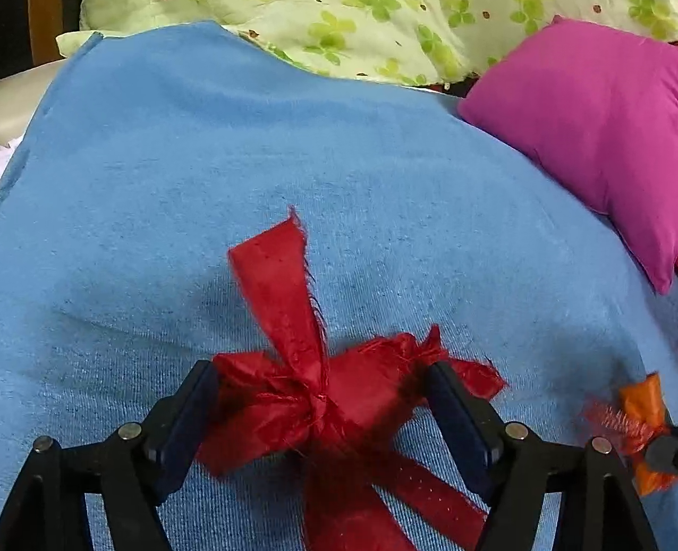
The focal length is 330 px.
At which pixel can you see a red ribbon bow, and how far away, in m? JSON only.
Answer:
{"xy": [315, 393], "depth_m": 0.101}

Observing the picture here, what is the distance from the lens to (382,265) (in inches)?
7.14

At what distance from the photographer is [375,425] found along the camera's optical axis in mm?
105

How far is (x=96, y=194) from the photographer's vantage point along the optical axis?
18.7 cm

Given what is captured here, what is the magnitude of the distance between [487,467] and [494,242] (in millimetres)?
179

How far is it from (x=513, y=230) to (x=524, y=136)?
196 millimetres

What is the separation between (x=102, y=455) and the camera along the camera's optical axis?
57 millimetres

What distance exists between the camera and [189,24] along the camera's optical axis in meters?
0.303

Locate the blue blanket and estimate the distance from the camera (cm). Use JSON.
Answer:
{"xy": [214, 180], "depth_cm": 21.2}

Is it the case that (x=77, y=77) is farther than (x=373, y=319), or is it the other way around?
(x=77, y=77)

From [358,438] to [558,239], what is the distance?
23.7 cm

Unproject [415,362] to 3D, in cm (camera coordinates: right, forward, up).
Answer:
(2.8, 11.5, -3.2)

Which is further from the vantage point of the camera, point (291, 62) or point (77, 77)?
point (291, 62)

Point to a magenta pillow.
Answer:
(602, 127)

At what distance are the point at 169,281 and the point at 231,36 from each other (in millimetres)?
383

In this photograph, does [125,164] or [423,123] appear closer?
[125,164]

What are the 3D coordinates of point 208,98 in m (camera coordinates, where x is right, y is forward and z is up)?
(-0.133, 0.284, 0.186)

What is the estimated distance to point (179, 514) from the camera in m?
0.084

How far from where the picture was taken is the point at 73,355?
11.2 centimetres

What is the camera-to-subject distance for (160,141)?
241 millimetres
